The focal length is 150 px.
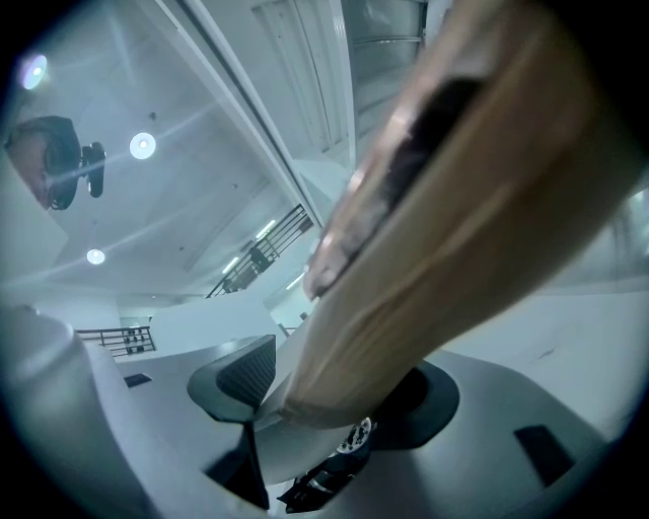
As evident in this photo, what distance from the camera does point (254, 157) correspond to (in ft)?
13.637

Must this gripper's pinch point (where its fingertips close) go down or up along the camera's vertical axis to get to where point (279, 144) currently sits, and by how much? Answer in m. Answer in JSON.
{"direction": "up", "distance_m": 1.302}

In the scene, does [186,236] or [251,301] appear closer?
[251,301]

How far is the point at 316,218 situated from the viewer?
131.35 inches

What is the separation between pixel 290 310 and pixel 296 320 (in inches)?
14.66

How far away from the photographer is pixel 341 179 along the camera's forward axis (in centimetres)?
127.3

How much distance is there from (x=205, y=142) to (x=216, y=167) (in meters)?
0.829

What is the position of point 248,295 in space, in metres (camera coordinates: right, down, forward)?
(-1.260, 0.616, 2.434)

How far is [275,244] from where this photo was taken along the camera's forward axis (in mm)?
4332

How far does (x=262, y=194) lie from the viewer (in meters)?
5.443

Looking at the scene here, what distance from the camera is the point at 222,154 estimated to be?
3.404 m

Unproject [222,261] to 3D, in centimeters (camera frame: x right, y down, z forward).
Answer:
(-456.6, 7.4, 627.1)

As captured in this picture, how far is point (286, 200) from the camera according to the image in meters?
6.441

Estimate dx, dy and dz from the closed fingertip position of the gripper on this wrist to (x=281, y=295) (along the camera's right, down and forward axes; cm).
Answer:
(-134.3, 112.2, 471.7)

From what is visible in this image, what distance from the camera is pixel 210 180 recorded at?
3.713 m

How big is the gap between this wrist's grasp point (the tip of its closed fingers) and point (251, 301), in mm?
2658

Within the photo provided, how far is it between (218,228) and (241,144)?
10.282ft

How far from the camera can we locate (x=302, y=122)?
46.55 inches

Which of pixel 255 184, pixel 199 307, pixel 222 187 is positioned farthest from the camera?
pixel 255 184

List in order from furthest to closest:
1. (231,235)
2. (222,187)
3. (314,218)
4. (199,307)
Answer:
(231,235) > (222,187) > (314,218) > (199,307)

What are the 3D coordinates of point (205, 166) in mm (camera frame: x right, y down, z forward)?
(-3306, -2611, 3301)

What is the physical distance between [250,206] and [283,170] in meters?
4.395

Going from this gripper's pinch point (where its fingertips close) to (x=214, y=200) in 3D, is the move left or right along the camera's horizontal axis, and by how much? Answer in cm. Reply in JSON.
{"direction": "left", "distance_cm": 356.3}

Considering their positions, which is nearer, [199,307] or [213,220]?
[199,307]

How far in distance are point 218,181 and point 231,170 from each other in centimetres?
53.7

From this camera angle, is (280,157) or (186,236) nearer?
(280,157)

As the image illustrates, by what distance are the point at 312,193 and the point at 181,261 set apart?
5921mm
